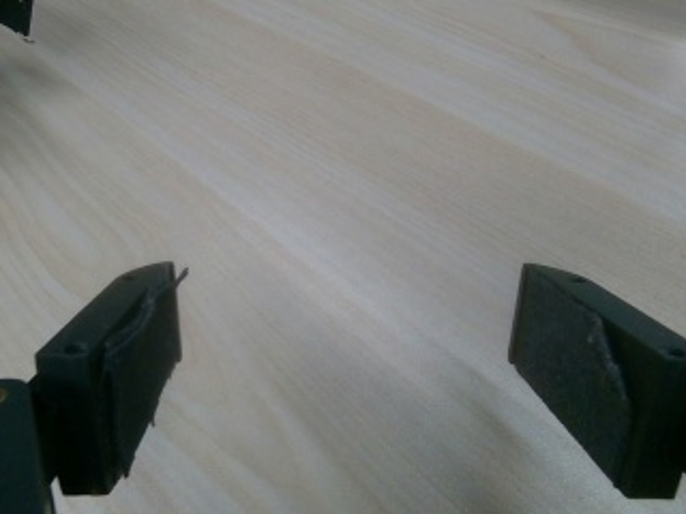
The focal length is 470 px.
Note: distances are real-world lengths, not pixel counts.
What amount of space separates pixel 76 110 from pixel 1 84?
54mm

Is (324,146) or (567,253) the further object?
(324,146)

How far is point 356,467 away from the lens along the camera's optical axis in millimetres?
116

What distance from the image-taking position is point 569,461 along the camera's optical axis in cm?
11.4

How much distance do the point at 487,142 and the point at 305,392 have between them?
0.106 metres

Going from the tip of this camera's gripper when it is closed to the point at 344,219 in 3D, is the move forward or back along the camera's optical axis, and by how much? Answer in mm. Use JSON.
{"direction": "forward", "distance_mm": 42}

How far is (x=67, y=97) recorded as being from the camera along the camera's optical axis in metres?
0.204

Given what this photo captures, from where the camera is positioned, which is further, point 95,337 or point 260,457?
point 260,457

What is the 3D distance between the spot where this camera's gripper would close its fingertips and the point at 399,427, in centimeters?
4.1

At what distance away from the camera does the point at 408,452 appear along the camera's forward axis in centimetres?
11.7

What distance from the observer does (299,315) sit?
0.138 meters

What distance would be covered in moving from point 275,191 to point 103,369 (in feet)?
0.356

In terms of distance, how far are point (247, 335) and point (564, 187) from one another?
110mm

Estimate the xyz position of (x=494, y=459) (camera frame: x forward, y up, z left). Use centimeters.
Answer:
(11.5, -4.9, -3.6)

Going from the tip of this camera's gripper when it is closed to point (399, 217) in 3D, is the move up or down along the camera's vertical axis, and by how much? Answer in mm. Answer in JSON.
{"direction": "up", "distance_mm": 19}

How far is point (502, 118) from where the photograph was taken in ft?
0.563

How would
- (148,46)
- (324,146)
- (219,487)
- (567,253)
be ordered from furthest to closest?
(148,46) > (324,146) > (567,253) > (219,487)

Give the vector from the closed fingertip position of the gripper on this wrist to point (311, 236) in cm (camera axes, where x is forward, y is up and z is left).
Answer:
(4.0, 1.3, 0.9)

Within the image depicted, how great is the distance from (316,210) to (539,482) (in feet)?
0.324

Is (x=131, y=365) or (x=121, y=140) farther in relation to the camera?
(x=121, y=140)

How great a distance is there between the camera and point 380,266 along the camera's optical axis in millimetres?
145

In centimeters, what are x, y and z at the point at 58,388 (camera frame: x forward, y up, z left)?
(6.0, -1.8, 3.9)

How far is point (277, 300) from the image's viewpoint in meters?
0.141

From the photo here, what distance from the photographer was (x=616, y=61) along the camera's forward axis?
18.2 cm

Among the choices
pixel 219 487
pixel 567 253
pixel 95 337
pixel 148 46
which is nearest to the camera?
pixel 95 337

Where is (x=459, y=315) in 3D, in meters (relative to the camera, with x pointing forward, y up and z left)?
(0.135, -0.017, -0.032)

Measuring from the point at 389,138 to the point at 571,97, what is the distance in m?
0.067
